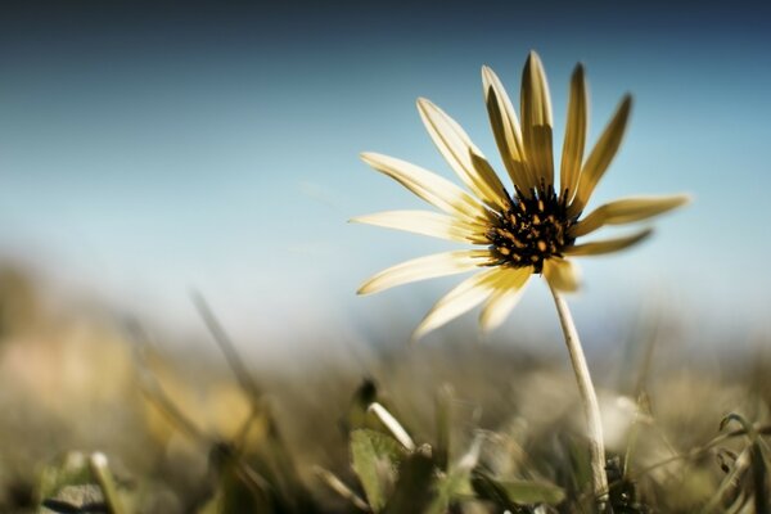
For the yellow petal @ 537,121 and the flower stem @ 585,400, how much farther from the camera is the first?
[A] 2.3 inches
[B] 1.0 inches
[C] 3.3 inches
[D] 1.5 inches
B
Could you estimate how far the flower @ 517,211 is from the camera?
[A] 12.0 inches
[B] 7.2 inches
B
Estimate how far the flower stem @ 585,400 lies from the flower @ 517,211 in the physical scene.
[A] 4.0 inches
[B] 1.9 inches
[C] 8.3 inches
B
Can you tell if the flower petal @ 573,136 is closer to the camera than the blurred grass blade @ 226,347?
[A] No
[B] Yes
B
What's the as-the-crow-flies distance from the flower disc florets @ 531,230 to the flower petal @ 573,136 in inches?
0.7 inches.
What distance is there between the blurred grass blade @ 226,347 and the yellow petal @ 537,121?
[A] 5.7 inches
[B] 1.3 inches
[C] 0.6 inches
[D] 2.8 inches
D
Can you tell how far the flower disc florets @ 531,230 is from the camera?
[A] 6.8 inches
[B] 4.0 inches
A
